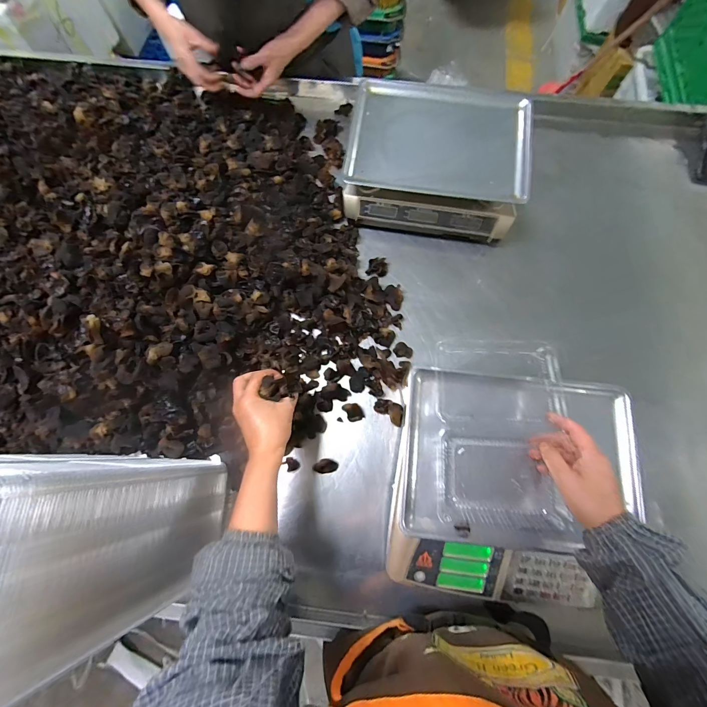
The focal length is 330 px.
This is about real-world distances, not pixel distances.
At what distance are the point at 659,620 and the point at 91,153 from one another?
1088 mm

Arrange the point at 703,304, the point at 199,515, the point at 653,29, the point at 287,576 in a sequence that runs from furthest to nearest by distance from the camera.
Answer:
the point at 653,29, the point at 703,304, the point at 199,515, the point at 287,576

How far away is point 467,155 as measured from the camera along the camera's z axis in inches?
25.41

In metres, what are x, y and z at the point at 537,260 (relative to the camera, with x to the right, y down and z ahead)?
(0.388, -0.197, 0.703)

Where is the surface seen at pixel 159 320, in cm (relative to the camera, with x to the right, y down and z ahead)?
(-33.9, -5.7, 58.1)

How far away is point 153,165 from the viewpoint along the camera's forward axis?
2.208 feet

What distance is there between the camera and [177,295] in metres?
0.58

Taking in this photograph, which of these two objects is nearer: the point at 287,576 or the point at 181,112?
the point at 287,576

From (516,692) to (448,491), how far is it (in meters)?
0.22

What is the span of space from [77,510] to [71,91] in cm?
91.1

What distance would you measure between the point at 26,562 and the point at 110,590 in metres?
0.11

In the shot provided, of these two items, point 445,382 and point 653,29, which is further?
point 653,29

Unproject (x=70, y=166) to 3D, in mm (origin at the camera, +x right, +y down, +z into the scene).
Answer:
(-544, -359, 639)

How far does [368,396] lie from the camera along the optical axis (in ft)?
2.05

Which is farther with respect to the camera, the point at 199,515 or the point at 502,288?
the point at 502,288

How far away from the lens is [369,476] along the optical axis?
59.1 cm

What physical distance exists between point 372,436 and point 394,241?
0.41 m

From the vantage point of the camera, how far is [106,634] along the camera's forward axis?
1.086 feet

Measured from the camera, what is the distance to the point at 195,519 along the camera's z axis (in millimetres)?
462

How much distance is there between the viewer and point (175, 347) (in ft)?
1.88

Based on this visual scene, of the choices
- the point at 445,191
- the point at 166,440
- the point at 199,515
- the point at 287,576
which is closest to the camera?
the point at 287,576

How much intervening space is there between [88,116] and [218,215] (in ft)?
1.27

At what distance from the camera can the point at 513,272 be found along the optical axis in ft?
2.29
